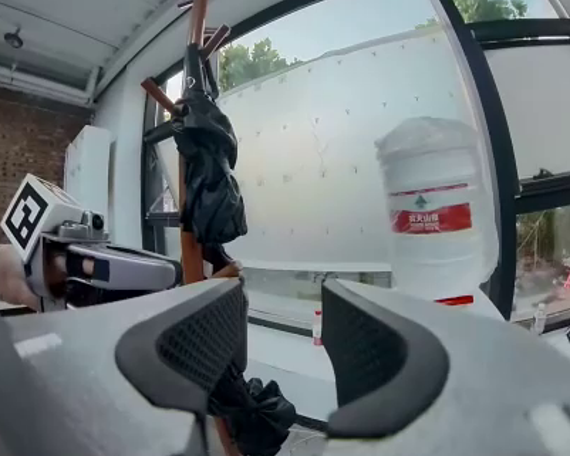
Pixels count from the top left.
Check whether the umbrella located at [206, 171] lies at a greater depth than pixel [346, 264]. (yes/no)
No.
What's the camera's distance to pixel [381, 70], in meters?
~0.841 m.
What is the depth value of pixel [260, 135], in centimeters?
~124.0 cm.
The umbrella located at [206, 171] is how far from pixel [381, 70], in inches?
~43.5 in.
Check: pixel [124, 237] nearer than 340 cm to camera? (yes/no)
Yes.
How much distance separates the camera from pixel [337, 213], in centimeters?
~108.5 cm.
